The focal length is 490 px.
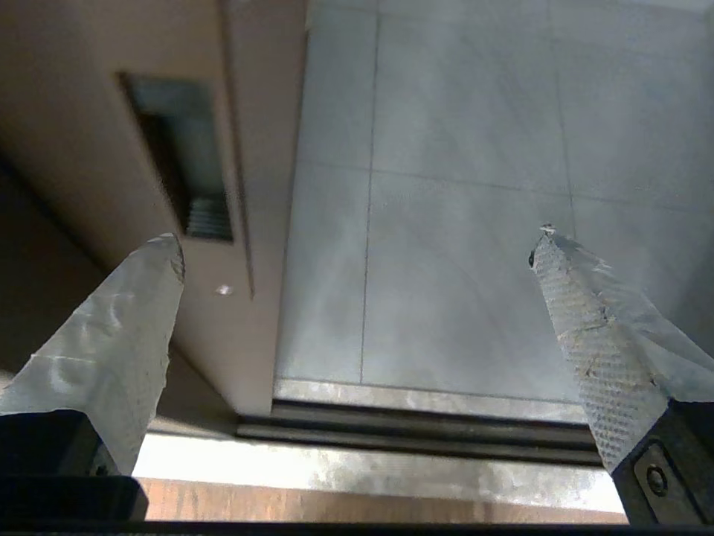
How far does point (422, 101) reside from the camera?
5.028ft

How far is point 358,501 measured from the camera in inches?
44.19

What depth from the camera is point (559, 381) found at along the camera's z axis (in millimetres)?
1307

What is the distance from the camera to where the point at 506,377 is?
129.9 centimetres

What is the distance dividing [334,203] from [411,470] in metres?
0.726

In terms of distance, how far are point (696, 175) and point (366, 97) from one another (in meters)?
1.058

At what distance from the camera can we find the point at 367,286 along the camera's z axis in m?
1.321

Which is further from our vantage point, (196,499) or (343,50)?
(343,50)

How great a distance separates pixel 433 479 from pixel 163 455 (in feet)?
2.112

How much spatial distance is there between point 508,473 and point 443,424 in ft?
0.599

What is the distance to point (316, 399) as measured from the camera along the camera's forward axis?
1.218 m

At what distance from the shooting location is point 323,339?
1.262m

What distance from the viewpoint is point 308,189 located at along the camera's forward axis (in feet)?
4.525

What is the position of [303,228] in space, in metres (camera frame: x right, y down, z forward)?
(-0.150, -0.108, 1.342)

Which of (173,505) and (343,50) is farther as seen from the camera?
(343,50)

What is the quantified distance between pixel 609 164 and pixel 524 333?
2.067 ft

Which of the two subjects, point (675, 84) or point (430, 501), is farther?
point (675, 84)

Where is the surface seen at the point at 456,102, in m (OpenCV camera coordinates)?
(0.307, -0.518, 1.550)

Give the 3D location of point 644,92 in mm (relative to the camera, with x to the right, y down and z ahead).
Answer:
(944, -578, 1674)

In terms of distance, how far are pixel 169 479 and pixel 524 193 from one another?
1.240 m

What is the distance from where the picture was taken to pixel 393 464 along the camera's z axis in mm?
1157
